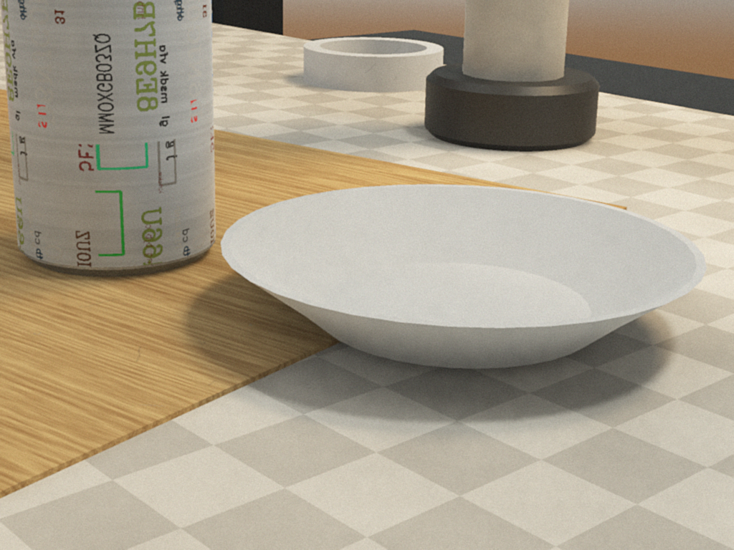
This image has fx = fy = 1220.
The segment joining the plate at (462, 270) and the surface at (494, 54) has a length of 10 inches.
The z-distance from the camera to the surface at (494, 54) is 26 inches.
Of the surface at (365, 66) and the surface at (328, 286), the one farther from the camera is the surface at (365, 66).
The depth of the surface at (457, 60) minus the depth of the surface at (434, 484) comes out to 214 inches.
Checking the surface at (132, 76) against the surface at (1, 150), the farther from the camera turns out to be the surface at (1, 150).
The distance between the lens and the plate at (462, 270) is 17 inches.
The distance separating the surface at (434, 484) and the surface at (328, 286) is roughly 5 inches.
